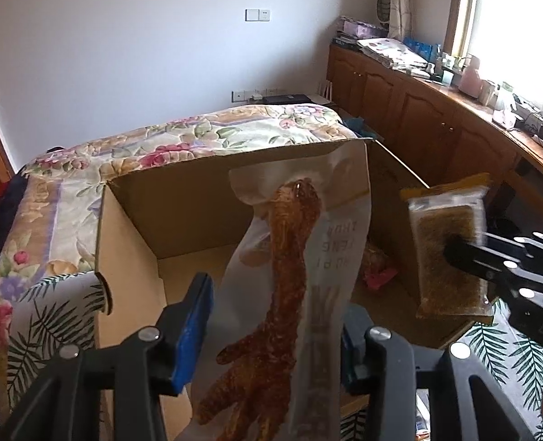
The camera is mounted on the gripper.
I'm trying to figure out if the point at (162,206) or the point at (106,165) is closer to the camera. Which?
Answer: point at (162,206)
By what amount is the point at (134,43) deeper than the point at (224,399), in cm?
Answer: 120.9
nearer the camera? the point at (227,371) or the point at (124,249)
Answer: point at (227,371)
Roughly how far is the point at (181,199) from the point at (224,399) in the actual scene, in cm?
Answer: 22.1
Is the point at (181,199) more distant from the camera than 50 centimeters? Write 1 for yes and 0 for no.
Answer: 0
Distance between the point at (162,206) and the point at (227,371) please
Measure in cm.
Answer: 21.6
